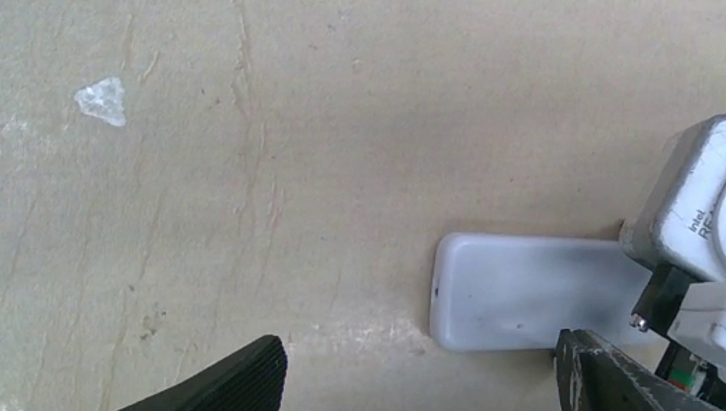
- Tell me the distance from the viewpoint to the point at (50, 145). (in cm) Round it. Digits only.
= 24
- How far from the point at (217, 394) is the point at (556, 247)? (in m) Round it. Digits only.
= 0.21
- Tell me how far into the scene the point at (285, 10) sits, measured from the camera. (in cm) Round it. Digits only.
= 26
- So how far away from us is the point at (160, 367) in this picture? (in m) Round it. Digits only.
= 0.25
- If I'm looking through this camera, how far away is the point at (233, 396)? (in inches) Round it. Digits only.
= 5
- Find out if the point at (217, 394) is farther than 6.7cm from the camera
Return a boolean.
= True
